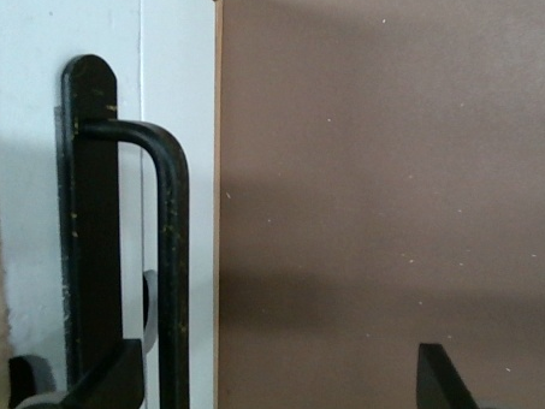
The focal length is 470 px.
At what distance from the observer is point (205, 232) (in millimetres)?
304

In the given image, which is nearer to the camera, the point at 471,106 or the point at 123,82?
the point at 123,82

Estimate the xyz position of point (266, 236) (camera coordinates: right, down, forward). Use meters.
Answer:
(-0.004, 0.022, 0.324)

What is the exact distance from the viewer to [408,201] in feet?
0.990

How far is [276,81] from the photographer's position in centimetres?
30.4

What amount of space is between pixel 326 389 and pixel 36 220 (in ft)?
0.838

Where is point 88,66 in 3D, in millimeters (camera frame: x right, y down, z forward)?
(-60, -45, 155)

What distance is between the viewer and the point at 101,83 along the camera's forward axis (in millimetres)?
163

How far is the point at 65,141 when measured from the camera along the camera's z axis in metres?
0.149

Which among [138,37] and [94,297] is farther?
[138,37]

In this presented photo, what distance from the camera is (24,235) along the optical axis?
13.8 centimetres

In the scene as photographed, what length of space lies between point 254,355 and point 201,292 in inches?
2.83

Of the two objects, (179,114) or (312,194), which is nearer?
(179,114)

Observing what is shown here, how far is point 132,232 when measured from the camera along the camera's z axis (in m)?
0.197

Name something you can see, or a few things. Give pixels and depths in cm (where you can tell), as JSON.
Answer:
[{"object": "black wire handle", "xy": [167, 298]}, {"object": "drawer", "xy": [181, 226], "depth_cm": 16.1}]

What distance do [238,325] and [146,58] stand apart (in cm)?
20.4

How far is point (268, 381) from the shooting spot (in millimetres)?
343

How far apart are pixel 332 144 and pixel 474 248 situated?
11.6 centimetres
